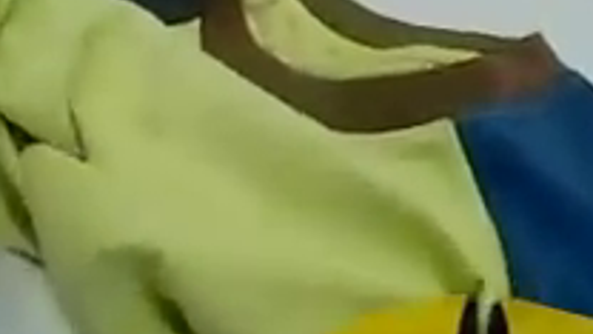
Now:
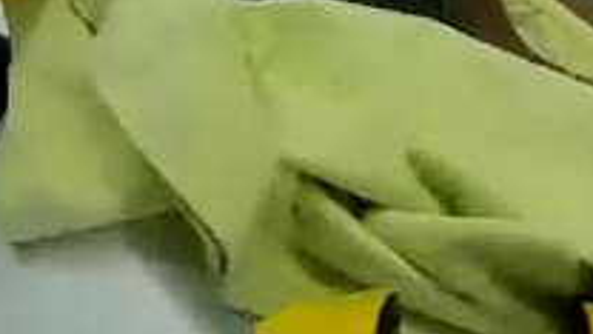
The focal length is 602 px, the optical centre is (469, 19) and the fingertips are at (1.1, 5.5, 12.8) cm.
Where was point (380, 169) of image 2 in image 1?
[50, 127]
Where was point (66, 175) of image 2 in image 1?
out of view
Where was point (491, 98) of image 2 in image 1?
[148, 79]
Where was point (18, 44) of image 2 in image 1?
out of view
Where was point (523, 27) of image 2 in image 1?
[253, 16]
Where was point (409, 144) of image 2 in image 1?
[69, 107]
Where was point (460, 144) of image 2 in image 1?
[105, 115]
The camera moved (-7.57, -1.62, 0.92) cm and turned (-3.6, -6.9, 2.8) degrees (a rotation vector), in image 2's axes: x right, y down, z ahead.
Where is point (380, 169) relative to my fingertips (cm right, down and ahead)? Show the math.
Match in image 1: (50, 127)
Lens distortion: too large to triangulate
Depth by eye ≈ 13.9 cm
Right of the camera = (x - centre x) × depth / focal length = (380 - 469) × 13.9 / 602 = -2.1 cm
Down from the camera = (y - centre y) × depth / focal length = (169 - 19) × 13.9 / 602 = 3.5 cm
Offset = (right, down, depth) - fingertips = (-2.1, 3.5, 13.9) - (1.1, 5.5, 12.8) = (-3.2, -2.0, 1.1) cm
Would the fingertips close on that exact spot? no
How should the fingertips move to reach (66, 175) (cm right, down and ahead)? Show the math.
Match in image 1: out of view, so can't triangulate
Depth by eye ≈ 16.4 cm
Right of the camera ≈ -13.5 cm
Down from the camera ≈ 5.2 cm
Offset = (right, down, depth) - fingertips = (-13.5, 5.2, 16.4) - (1.1, 5.5, 12.8) = (-14.6, -0.3, 3.6) cm
Would the fingertips close on that exact spot? no
